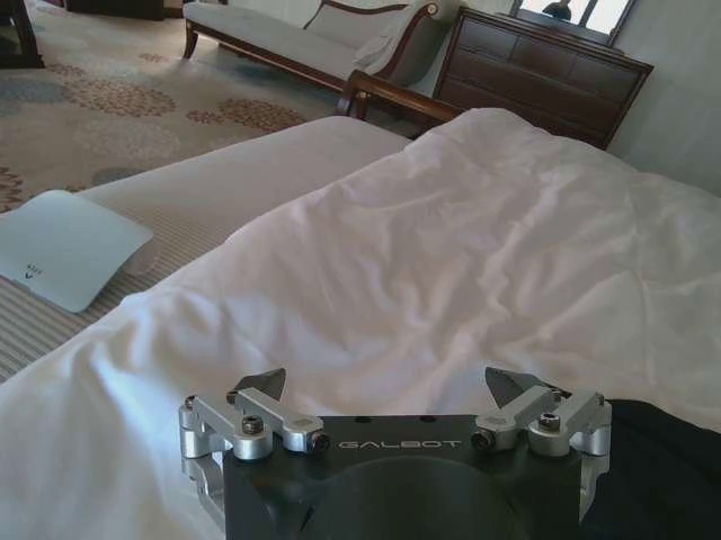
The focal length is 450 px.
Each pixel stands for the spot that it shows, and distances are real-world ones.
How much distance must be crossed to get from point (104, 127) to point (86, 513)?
2236 millimetres

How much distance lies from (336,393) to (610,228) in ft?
2.21

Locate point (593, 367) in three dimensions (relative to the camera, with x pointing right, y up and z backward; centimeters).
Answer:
(24.4, -9.7, -46.7)

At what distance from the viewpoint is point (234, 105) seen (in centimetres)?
273.6

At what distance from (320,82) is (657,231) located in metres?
2.58

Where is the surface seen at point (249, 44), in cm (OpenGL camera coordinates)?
(-78.0, 160.0, -305.4)

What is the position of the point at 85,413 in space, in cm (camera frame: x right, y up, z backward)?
(-16.8, -8.4, -26.7)

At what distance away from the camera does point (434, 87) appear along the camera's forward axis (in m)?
2.97

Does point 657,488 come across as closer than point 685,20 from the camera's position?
Yes

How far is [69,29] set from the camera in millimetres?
3081

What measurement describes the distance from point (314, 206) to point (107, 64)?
293.9cm

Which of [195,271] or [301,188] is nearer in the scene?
[195,271]

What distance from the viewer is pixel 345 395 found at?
0.36 metres

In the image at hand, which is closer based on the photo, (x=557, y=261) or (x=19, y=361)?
(x=19, y=361)

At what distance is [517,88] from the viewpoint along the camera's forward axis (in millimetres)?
2713

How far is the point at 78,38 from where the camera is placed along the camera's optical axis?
116.97 inches

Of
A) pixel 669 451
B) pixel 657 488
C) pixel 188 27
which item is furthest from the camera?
pixel 188 27

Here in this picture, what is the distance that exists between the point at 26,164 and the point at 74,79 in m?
1.05

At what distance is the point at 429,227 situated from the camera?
0.63 metres

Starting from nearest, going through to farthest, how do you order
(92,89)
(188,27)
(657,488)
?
(657,488) → (92,89) → (188,27)

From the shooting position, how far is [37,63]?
7.885ft

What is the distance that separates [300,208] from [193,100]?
96.73 inches

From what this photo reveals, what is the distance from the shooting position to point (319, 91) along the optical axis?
11.308ft
